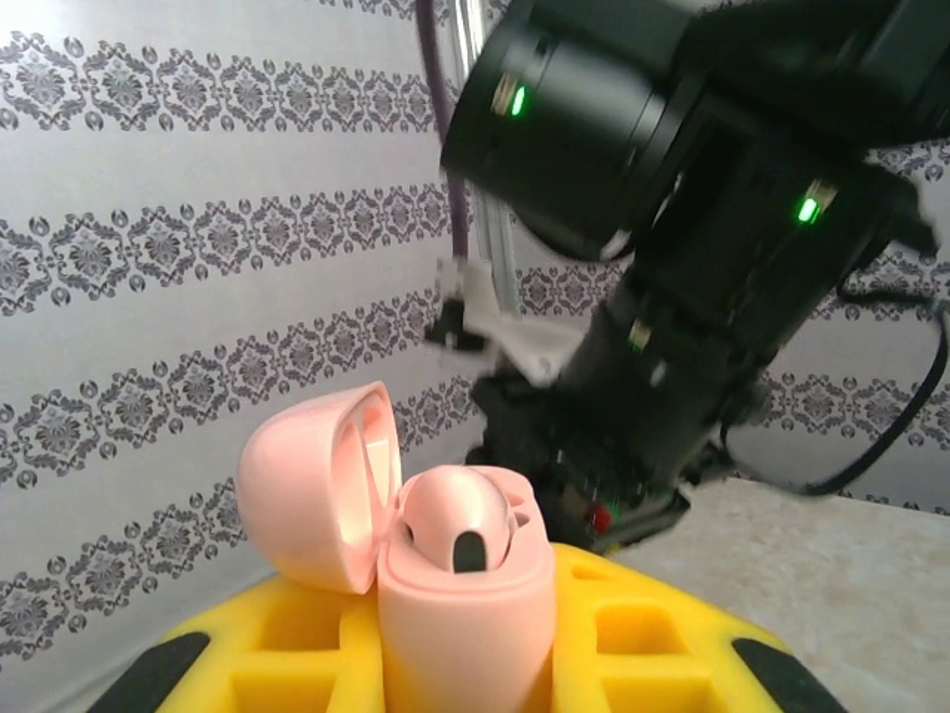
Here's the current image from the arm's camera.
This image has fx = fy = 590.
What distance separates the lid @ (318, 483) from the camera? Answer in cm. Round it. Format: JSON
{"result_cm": 6}
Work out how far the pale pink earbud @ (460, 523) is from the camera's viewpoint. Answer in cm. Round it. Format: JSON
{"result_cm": 6}
